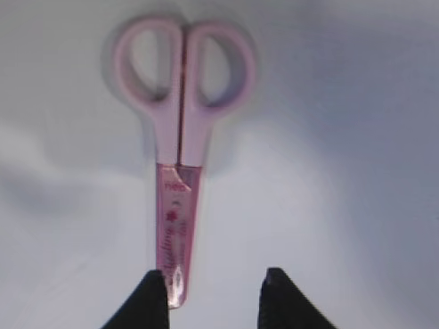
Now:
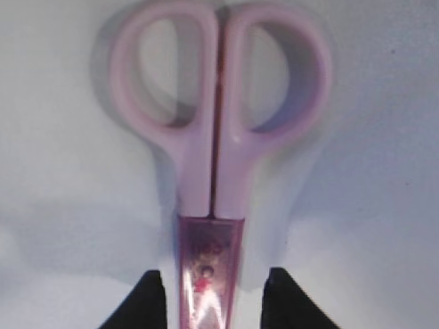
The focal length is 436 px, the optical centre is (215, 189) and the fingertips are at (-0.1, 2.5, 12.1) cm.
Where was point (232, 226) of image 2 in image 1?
[193, 171]
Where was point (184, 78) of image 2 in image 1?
[161, 70]
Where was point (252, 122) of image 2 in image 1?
[206, 100]
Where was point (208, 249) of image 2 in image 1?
[176, 187]
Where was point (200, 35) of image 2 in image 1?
[171, 41]
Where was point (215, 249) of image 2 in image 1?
[181, 187]
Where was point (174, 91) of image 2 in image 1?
[155, 78]
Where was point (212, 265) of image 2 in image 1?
[179, 200]
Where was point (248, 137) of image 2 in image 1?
[202, 110]
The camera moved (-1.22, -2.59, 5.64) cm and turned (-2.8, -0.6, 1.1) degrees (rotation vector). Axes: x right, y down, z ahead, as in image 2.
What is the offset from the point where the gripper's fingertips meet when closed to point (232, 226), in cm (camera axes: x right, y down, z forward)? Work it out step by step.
Same point in image 1: (193, 171)
Lens distortion: small
Without the rotation = (193, 171) rotated by (2.8, 0.6, -1.1) degrees = (197, 150)
Parallax in y = 150 - 226 = -76 px
Pixels from centre = 150 - 189 = -39 px
Depth = (focal length * move down - pixels from centre * move ahead) / parallax = (436 * (-2.59) - (-39) * 5.64) / (-76) = (-1129.24 - (-219.96)) / (-76) = -909.28 / (-76) = 12.0 cm
Right of the camera = (x - centre x) * depth / focal length = (232 - 215) * 12.0 / 436 = 0.5 cm
Down from the camera = (y - centre y) * depth / focal length = (226 - 189) * 12.0 / 436 = 1.0 cm
From the fingertips = (right, down, depth) - fingertips = (0.5, 1.0, 12.0) - (-0.1, 2.5, 12.1) = (0.6, -1.5, -0.1) cm
Between the fingers? maybe
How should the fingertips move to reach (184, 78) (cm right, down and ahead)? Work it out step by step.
Same point in image 1: (161, 70)
Lens distortion: small
Without the rotation = (161, 70) rotated by (2.8, 0.6, -1.1) degrees = (162, 48)
Parallax in y = 48 - 78 = -30 px
Pixels from centre = 48 - 189 = -141 px
Depth = (focal length * move down - pixels from centre * move ahead) / parallax = (436 * (-2.59) - (-141) * 5.64) / (-30) = (-1129.24 - (-795.24)) / (-30) = -334 / (-30) = 11.1 cm
Right of the camera = (x - centre x) * depth / focal length = (184 - 215) * 11.1 / 436 = -0.8 cm
Down from the camera = (y - centre y) * depth / focal length = (78 - 189) * 11.1 / 436 = -2.8 cm
From the fingertips = (right, down, depth) - fingertips = (-0.8, -2.8, 11.1) - (-0.1, 2.5, 12.1) = (-0.7, -5.3, -1.0) cm
Between the fingers? no
